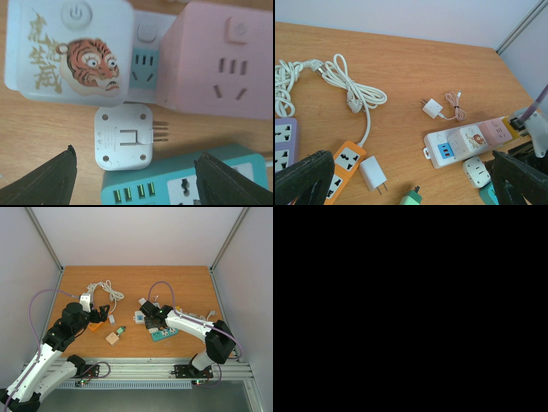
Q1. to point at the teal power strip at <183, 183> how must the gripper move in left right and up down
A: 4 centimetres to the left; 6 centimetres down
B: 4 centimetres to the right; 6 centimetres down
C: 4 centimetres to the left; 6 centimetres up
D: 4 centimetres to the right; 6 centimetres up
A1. B

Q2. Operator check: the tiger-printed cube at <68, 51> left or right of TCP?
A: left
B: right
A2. A

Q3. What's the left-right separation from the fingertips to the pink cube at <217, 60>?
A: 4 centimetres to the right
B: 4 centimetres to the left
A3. A

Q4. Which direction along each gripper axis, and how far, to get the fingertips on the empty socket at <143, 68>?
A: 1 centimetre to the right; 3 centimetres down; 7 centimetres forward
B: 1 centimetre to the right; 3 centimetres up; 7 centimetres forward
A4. B

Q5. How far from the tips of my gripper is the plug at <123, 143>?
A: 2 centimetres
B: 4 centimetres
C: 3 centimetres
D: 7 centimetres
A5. D

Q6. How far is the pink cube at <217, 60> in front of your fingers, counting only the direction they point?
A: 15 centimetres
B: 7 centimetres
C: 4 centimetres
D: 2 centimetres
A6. D

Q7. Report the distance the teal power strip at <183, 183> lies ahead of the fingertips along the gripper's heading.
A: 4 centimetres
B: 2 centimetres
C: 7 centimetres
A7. A

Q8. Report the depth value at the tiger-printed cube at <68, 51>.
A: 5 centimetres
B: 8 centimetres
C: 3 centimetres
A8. B

